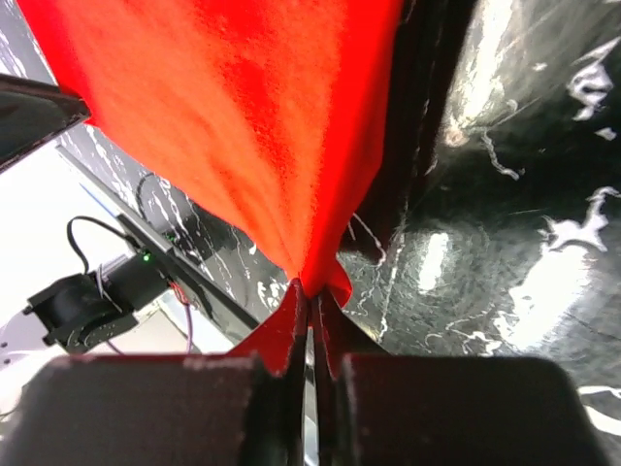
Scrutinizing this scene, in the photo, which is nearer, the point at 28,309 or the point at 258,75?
the point at 258,75

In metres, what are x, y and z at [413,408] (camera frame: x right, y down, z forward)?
(0.008, 0.014, 0.031)

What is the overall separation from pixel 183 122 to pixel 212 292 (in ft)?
0.950

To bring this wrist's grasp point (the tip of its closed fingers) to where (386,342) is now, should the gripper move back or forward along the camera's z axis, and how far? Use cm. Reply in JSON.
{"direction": "forward", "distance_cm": 4.2}

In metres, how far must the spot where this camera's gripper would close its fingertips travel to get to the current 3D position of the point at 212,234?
0.160

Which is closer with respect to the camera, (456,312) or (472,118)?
(472,118)

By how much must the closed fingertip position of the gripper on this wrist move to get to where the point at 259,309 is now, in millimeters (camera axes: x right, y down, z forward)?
(-45, 42, 176)

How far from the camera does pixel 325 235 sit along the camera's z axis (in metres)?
0.130

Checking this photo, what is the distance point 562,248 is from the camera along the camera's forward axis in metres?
0.092

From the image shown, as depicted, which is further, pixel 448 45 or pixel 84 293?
pixel 84 293

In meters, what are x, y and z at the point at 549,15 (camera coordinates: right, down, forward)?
(0.042, -0.039, 0.066)

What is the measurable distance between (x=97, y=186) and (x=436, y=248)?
557 mm

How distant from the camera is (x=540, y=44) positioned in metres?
0.070

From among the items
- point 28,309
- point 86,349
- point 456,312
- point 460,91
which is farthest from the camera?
point 86,349

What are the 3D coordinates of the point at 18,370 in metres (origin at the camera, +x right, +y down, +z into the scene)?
(-0.312, 0.140, 0.396)

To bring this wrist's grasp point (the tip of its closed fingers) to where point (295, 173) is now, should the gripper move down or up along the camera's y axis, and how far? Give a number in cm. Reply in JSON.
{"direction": "up", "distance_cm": 4.1}

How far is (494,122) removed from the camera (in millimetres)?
85

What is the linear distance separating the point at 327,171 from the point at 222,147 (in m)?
0.059

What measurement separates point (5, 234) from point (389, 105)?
0.760 m

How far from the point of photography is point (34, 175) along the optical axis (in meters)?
0.628

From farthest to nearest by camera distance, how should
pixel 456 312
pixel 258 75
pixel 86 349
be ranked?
pixel 86 349 > pixel 456 312 > pixel 258 75

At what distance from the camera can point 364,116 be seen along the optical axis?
0.100 metres

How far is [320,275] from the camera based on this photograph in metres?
0.136

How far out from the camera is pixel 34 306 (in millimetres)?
419

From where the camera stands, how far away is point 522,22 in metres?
0.070

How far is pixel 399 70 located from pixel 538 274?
0.065m

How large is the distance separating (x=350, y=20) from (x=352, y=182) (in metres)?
0.046
